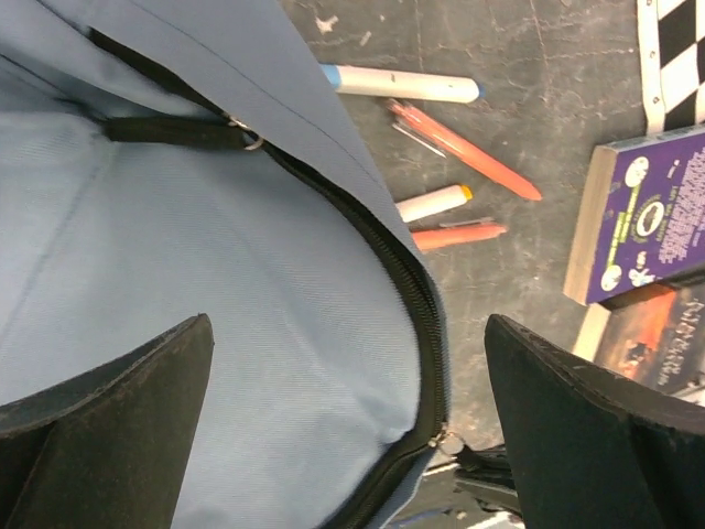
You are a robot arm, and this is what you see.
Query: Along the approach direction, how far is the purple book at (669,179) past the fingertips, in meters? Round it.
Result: 0.21 m.
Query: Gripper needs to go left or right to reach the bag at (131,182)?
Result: Left.
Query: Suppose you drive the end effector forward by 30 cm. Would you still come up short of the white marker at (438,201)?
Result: No.
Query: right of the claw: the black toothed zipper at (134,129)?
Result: No.
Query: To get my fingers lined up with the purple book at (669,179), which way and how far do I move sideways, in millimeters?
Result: Right 253 mm.
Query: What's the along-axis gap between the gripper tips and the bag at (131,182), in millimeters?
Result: 68 mm.
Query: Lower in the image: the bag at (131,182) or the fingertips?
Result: The fingertips.
